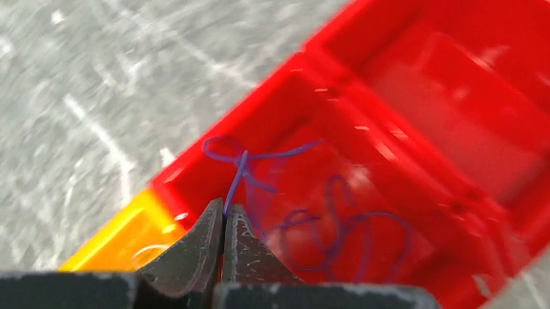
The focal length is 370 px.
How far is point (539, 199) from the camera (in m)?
0.216
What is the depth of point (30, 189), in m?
0.330
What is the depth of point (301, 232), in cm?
27.1
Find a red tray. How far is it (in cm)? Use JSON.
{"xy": [419, 88], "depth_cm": 27.7}
